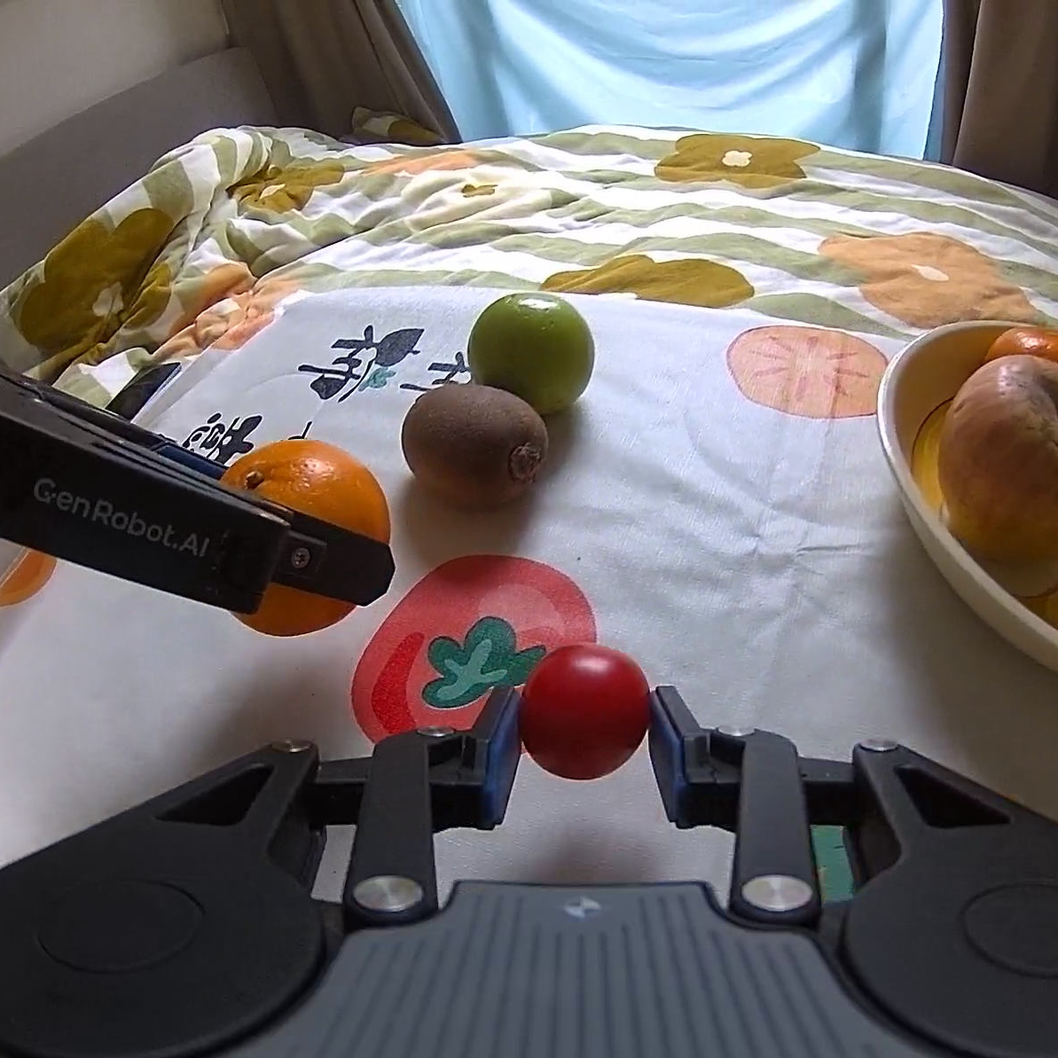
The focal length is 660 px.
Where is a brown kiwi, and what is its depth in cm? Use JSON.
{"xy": [474, 442], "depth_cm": 23.9}
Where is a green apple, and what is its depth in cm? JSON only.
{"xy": [528, 346], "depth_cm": 26.3}
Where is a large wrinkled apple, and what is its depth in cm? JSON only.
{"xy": [1030, 446], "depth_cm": 16.3}
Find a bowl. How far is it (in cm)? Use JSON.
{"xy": [936, 362], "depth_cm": 25.3}
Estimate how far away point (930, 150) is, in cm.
114.3
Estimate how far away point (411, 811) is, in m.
0.07
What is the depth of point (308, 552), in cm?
14.8
